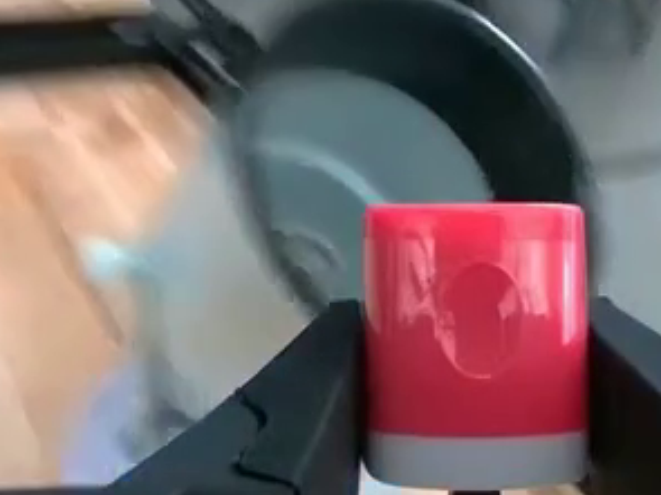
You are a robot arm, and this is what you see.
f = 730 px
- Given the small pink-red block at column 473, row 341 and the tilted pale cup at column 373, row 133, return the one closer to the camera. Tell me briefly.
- It's the small pink-red block.
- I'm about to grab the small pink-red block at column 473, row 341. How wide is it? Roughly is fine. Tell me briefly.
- About 28 mm, judging by the image.
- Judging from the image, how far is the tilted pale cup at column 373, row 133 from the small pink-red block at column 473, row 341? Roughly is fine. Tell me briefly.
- Close to 144 mm.
